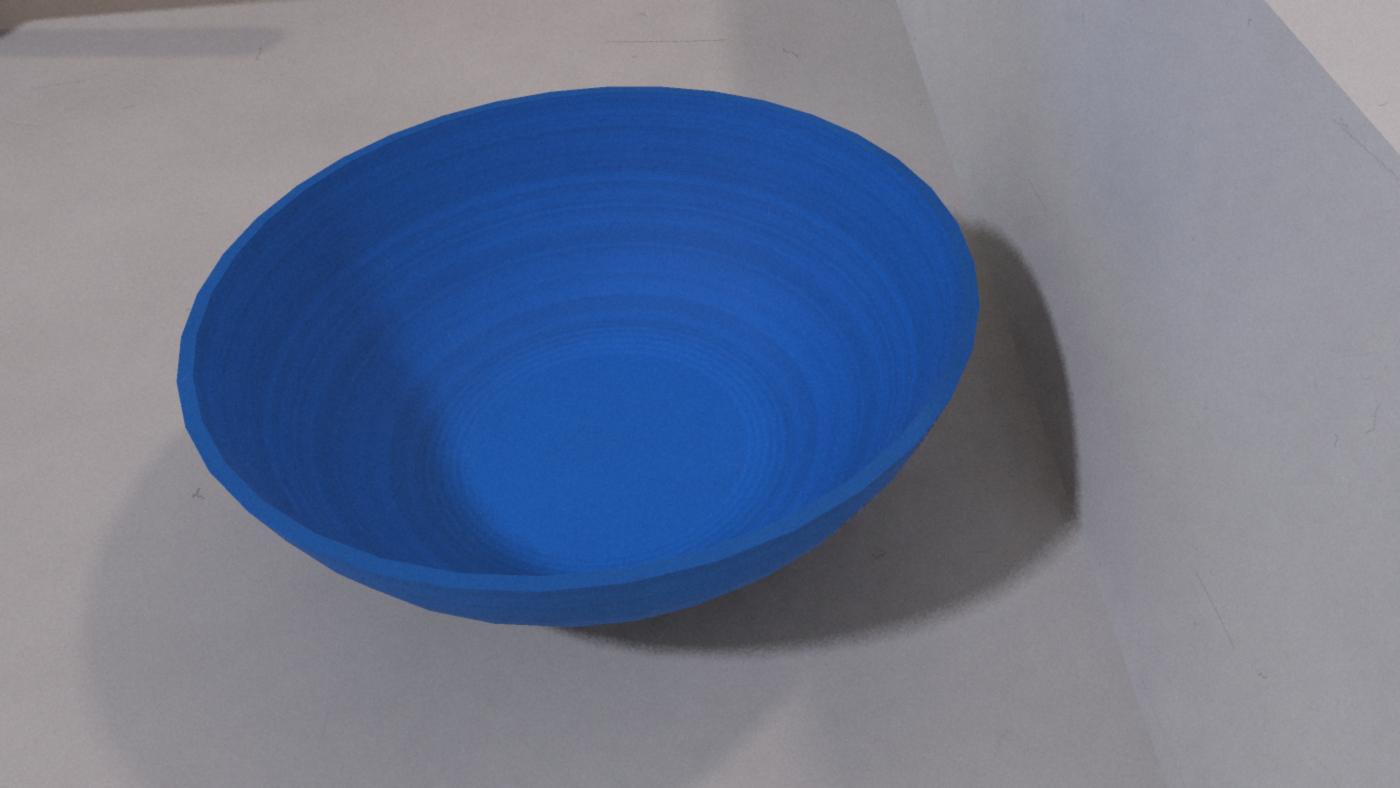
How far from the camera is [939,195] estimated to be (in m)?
0.343

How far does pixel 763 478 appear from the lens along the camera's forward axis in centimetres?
25.8

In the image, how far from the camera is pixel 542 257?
30.0 cm

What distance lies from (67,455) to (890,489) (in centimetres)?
19.5

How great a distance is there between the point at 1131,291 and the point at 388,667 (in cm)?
15.8

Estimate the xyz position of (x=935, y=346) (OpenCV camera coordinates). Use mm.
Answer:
(47, -9, 234)

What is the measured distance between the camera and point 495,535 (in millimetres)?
251

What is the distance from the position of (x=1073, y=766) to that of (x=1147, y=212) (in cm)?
9.8

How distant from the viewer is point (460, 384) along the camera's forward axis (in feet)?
0.934

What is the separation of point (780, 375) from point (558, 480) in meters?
0.058

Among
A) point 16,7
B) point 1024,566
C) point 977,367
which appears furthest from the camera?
point 16,7

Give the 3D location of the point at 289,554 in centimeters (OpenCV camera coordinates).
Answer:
(-8.9, 3.5, 25.6)

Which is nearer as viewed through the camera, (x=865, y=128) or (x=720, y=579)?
(x=720, y=579)

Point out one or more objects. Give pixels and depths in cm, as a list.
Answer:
- bowl (580, 351): 29.3 cm

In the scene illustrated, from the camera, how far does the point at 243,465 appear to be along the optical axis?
215 mm

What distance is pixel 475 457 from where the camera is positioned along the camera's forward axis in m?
0.269

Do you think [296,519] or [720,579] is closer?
[720,579]

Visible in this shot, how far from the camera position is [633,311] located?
0.981 feet
